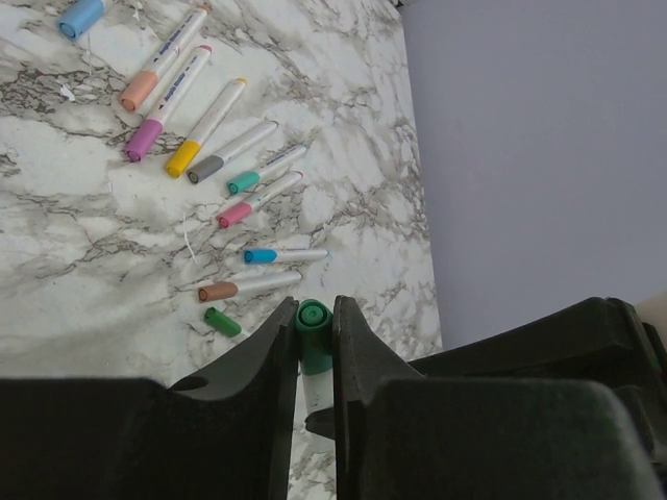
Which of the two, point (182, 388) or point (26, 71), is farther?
point (26, 71)

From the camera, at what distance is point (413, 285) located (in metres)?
0.696

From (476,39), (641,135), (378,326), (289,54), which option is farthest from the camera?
(476,39)

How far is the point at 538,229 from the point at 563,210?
0.167ft

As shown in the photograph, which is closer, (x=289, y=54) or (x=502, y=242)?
(x=289, y=54)

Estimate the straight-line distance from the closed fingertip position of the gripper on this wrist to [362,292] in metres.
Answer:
0.388

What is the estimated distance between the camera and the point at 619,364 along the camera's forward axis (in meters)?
0.147

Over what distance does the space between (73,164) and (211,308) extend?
5.26 inches

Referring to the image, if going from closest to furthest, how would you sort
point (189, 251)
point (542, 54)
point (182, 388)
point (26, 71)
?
point (182, 388), point (26, 71), point (189, 251), point (542, 54)

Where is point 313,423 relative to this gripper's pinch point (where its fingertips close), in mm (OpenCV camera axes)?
(-3, 51, 20)

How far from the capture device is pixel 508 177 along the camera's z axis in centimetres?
74.4

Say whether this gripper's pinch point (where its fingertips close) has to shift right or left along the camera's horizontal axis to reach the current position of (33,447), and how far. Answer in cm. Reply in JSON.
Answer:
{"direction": "left", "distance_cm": 1.6}

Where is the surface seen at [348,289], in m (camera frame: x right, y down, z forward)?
(0.014, 0.041, 0.504)

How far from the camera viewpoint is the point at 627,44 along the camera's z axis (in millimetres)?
641

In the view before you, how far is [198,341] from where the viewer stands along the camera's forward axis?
0.992 ft

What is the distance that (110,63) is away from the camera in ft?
0.858

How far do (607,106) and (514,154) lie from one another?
15.5 cm

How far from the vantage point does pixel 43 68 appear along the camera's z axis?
8.94 inches

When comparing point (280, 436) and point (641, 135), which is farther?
point (641, 135)

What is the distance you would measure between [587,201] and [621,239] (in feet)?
0.267

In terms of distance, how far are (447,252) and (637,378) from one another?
0.681m

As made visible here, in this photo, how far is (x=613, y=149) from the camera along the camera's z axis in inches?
26.08

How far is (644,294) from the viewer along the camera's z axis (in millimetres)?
660

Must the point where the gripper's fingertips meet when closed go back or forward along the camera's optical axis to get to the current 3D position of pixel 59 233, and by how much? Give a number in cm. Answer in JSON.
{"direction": "forward", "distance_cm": 7.8}

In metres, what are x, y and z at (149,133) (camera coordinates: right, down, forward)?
(-0.125, -0.081, 0.270)

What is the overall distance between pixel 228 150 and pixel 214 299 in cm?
12.1

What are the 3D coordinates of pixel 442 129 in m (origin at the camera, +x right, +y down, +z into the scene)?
(0.205, -0.245, 0.794)
